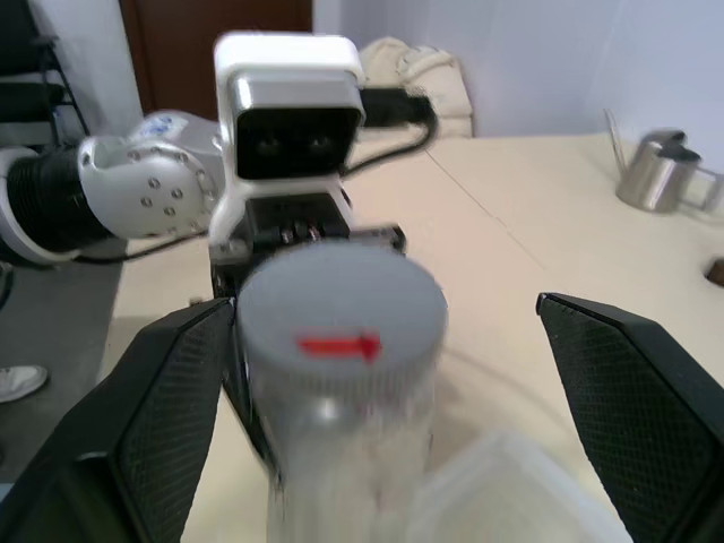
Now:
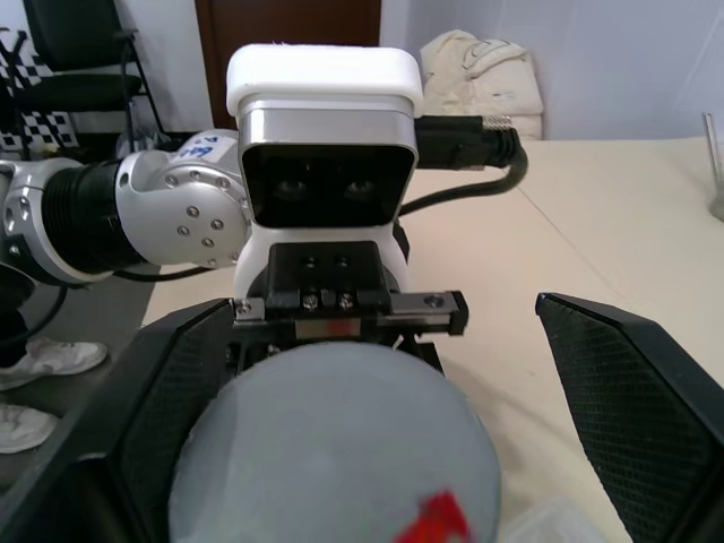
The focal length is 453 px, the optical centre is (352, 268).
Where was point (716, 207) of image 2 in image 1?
[621, 191]
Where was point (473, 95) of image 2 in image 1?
hidden
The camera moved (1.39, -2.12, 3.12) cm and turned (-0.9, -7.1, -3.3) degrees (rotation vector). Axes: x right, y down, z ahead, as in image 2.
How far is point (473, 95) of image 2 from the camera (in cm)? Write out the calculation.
Same point in image 1: hidden, so can't triangulate
Depth by eye ≈ 117.3 cm
